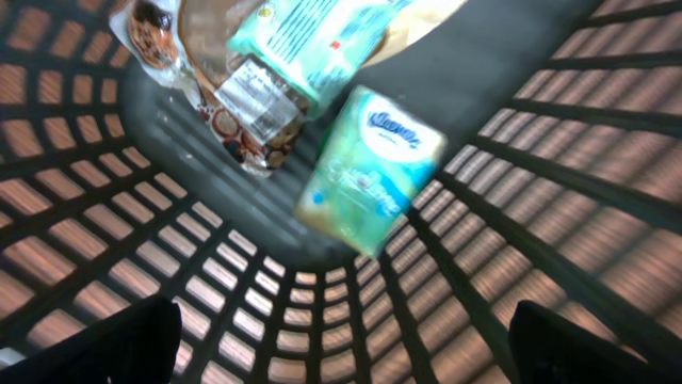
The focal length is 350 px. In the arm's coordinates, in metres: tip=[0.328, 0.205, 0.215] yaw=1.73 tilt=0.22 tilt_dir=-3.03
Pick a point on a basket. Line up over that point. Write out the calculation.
Basket: pixel (540, 223)
Where the gripper would land: (338, 218)
Offset right in the image ≈ 0.092 m
Offset up in the image ≈ 0.005 m
Image right, in the arm's axes = (cos(yaw), sin(yaw)) = (cos(1.73), sin(1.73)) = (-0.159, 0.987)
Image up, in the arm's axes = (-sin(yaw), cos(yaw)) = (-0.987, -0.159)
Move = offset right × image right + offset up × image up = 0.092 × (-0.159, 0.987) + 0.005 × (-0.987, -0.159) = (-0.020, 0.090) m
Target = tip + move = (0.328, 0.205) + (-0.020, 0.090) = (0.308, 0.295) m
Distance to move = √((-0.020)² + 0.090²) = 0.092 m
Lined up before the move (within 0.02 m)? 0.092 ≥ 0.02, so no
